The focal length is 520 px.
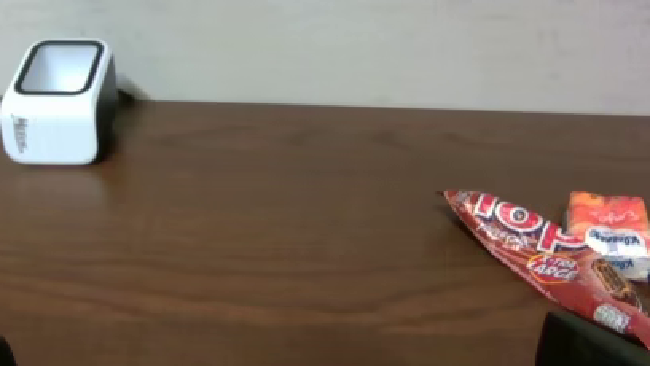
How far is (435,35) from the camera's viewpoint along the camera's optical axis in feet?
1.91

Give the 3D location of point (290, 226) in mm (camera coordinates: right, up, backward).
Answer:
(-28, -35, -410)

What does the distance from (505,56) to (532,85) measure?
0.168 ft

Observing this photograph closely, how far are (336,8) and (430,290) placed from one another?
330 millimetres

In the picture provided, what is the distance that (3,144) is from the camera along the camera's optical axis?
0.45 meters

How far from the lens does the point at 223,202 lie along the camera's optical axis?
1.407ft

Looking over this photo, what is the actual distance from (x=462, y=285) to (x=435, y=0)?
0.33m

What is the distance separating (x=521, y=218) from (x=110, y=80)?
0.40 m

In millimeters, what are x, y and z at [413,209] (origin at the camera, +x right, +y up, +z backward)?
(72, -22, -445)

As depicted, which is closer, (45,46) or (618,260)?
(618,260)

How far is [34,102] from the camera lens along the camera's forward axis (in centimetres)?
43.6

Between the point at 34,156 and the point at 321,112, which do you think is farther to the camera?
the point at 321,112

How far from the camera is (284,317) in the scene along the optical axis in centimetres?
32.6

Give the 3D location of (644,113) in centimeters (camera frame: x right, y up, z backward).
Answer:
(37.0, 8.1, -64.9)

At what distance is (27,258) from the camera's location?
0.35 metres

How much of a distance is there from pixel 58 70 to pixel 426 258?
376 millimetres

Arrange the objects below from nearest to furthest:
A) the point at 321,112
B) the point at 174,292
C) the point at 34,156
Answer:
the point at 174,292 → the point at 34,156 → the point at 321,112

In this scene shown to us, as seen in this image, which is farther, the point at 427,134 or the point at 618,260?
the point at 427,134

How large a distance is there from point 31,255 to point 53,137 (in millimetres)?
138

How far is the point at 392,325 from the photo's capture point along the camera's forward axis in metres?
0.33

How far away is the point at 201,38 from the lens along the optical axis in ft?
1.82

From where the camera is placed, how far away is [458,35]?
582 mm

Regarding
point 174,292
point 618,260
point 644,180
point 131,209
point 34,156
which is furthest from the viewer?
point 644,180
